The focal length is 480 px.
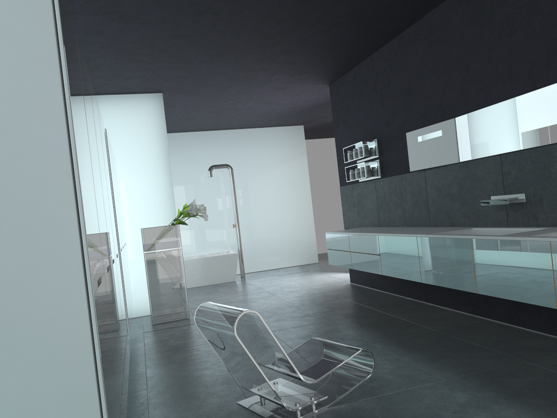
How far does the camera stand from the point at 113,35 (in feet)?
18.5

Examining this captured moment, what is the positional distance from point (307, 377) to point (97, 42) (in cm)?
463

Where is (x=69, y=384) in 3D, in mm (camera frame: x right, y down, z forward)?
(-813, 641, 1874)

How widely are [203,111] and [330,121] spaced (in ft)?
13.6

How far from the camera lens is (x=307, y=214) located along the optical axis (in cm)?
1311

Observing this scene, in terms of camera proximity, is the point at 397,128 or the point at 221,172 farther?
the point at 221,172

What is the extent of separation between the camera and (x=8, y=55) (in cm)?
183

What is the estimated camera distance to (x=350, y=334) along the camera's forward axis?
18.5 ft

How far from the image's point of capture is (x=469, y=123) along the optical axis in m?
5.51

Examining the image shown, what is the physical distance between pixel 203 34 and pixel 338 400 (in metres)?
4.51

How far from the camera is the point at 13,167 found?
1830 millimetres

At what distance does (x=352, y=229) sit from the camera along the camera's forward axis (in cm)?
793

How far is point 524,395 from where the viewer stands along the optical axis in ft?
11.5

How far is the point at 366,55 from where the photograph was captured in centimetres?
754

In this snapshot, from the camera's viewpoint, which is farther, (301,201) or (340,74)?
(301,201)

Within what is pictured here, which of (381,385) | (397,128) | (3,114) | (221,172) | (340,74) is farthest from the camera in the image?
(221,172)

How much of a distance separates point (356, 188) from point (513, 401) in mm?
5421

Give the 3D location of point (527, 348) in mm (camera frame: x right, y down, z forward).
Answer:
(2320, 1198, 4496)

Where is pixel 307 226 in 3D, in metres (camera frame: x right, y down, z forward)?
(0.78, 0.18, 13.09)

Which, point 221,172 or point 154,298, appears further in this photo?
point 221,172

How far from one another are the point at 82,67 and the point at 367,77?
228 inches

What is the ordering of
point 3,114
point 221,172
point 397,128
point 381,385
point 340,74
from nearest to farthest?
1. point 3,114
2. point 381,385
3. point 397,128
4. point 340,74
5. point 221,172

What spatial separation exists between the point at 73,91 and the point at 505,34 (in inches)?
177
